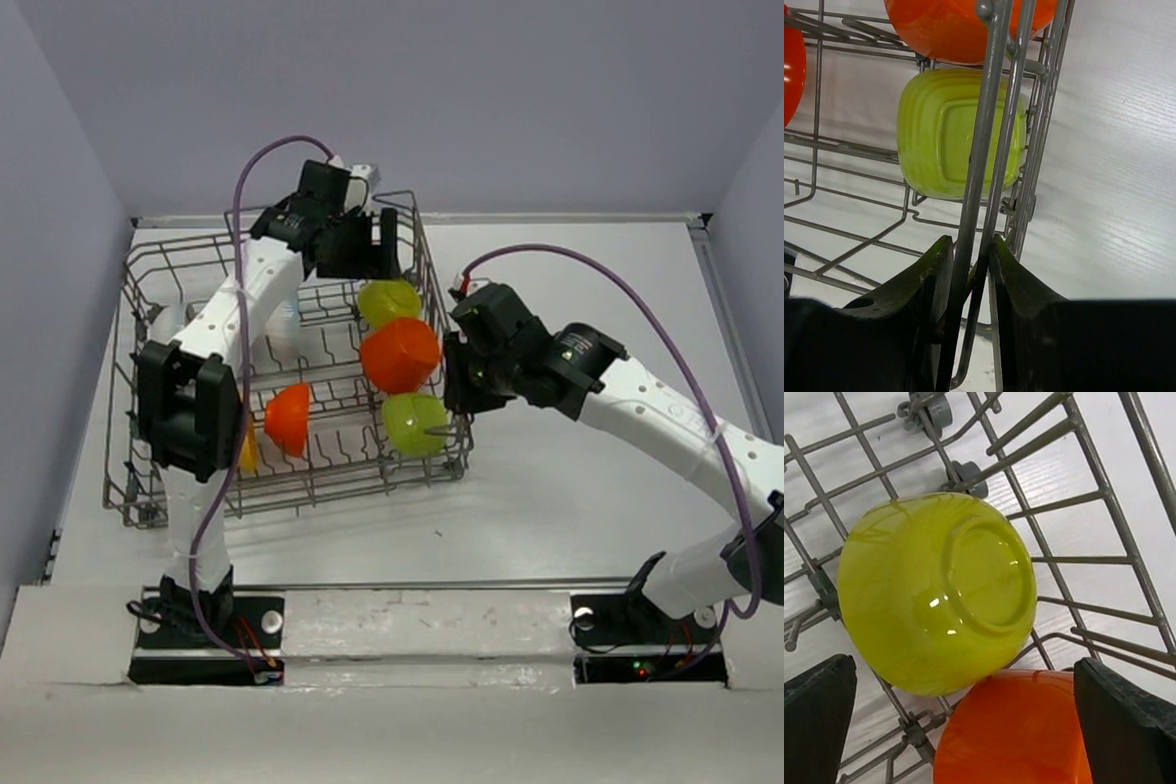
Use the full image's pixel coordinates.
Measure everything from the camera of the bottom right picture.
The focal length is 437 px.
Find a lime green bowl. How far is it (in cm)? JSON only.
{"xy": [931, 588], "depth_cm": 18.5}
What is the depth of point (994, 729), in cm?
21.6
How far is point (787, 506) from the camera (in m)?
0.274
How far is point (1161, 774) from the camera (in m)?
0.076
